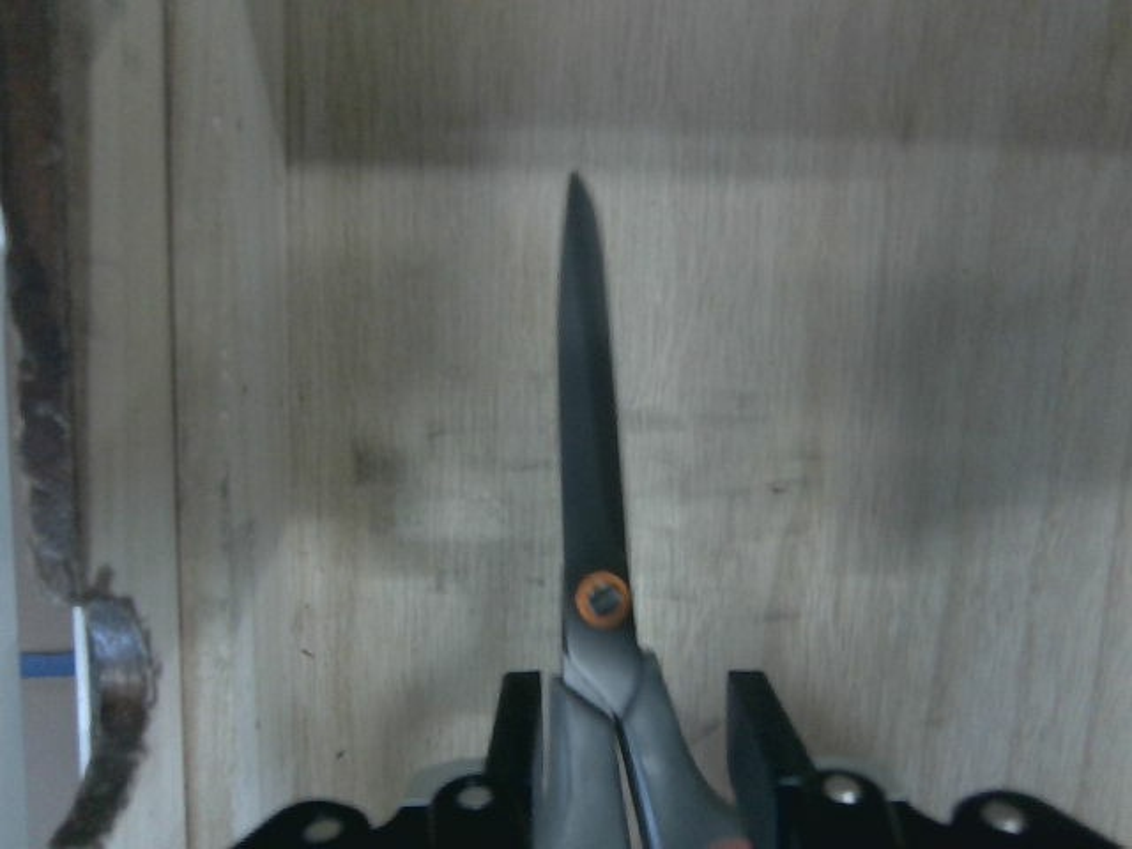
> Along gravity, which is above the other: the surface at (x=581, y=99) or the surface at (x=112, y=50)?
Of the surface at (x=581, y=99) and the surface at (x=112, y=50), the surface at (x=112, y=50) is higher.
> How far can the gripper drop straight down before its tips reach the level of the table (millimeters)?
The fingertips are 39 millimeters off the table.
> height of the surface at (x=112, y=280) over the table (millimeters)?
Measured up from the table, the surface at (x=112, y=280) is at 57 millimeters.
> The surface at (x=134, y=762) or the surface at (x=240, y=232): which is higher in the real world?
The one that's higher is the surface at (x=134, y=762).
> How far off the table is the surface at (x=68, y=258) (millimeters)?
Relative to the table, the height of the surface at (x=68, y=258) is 66 millimeters.
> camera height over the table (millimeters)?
The lens's height over the table is 191 millimeters.
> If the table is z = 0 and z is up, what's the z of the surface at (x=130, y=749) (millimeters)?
The surface at (x=130, y=749) is 52 millimeters above the table.
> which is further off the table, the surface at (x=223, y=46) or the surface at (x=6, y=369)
Of the surface at (x=223, y=46) and the surface at (x=6, y=369), the surface at (x=6, y=369) is higher.
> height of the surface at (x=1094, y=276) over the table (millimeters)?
Measured up from the table, the surface at (x=1094, y=276) is at 0 millimeters.
